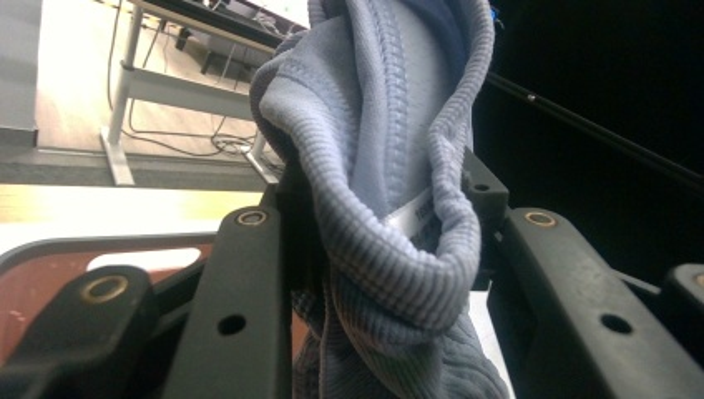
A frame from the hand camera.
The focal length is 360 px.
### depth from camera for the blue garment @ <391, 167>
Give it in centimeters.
8.7 cm.

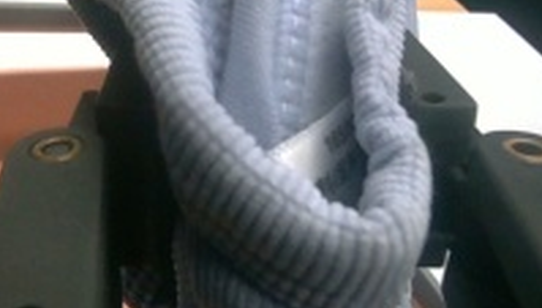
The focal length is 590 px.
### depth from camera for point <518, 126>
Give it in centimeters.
59.4 cm.

